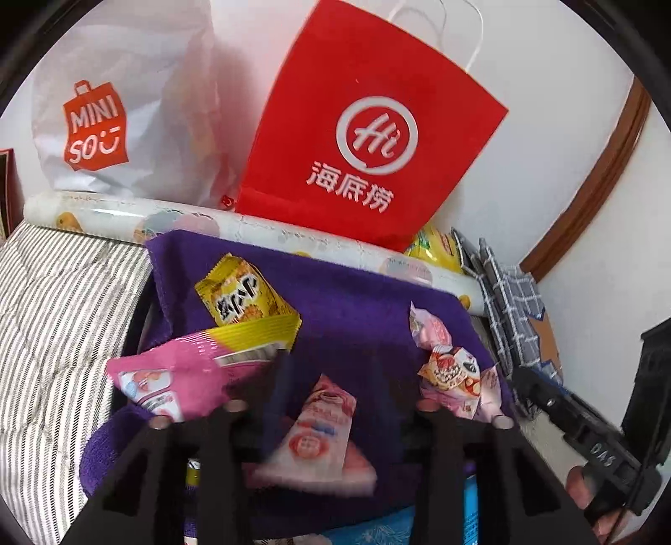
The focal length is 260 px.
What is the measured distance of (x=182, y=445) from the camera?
61 millimetres

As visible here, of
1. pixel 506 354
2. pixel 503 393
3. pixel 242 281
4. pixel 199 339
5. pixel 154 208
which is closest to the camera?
pixel 199 339

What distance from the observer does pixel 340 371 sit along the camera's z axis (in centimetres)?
20.2

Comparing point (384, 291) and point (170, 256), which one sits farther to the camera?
point (384, 291)

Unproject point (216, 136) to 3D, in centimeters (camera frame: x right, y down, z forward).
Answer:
(-12.3, -16.6, 22.0)

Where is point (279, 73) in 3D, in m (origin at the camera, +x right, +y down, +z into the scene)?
(-0.046, -0.193, 0.163)

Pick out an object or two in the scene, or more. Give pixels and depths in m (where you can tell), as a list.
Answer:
- red paper bag [369,126]: 0.210 m
- bright pink packet [168,377]: 0.089 m
- purple cloth [357,302]: 0.259 m
- striped cover [63,294]
- yellow snack packet [243,294]: 0.151 m
- white plastic bag [118,105]

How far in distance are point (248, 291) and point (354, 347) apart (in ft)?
0.371

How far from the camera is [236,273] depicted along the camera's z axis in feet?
0.490

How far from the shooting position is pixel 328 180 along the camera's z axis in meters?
0.252

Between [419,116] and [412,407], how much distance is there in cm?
25.3

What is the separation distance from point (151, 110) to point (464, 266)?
47.9 cm

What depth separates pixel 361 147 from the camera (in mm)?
227

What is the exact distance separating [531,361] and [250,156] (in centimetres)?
49.1

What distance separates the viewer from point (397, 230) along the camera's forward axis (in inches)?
11.92

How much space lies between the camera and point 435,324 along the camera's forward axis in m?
0.258

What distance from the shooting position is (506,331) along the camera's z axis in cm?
31.7

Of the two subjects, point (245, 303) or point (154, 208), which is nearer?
point (245, 303)
